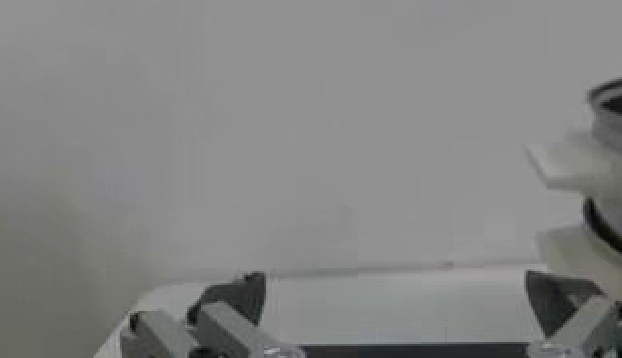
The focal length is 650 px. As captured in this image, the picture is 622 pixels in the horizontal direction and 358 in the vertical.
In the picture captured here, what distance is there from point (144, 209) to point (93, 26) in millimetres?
205

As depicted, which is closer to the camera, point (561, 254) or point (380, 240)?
point (561, 254)

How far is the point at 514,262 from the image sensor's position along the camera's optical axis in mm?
701

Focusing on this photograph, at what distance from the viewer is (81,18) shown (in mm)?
688

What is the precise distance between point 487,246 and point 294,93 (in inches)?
10.57

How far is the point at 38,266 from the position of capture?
2.545ft

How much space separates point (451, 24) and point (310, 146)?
19.6 centimetres

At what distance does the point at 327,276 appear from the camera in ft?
2.375

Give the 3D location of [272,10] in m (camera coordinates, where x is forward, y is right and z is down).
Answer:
(0.664, -0.038, -0.173)

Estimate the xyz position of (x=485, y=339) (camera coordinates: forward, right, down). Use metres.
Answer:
(0.560, 0.151, 0.138)

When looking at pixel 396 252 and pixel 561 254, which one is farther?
pixel 396 252

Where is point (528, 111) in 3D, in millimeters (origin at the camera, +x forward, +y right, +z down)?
(664, 229, -71)

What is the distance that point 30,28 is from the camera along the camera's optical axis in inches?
27.45

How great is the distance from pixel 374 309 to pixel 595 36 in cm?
35.4

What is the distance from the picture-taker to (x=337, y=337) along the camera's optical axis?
59.3 centimetres

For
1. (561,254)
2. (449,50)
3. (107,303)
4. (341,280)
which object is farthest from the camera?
(107,303)

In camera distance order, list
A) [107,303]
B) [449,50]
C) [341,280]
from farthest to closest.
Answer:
[107,303], [341,280], [449,50]

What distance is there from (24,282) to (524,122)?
23.37 inches

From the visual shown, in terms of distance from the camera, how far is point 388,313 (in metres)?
0.622

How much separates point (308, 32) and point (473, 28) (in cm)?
17.0

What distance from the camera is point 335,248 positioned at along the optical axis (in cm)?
72.9

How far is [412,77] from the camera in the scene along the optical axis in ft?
2.191

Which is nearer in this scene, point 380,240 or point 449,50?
point 449,50
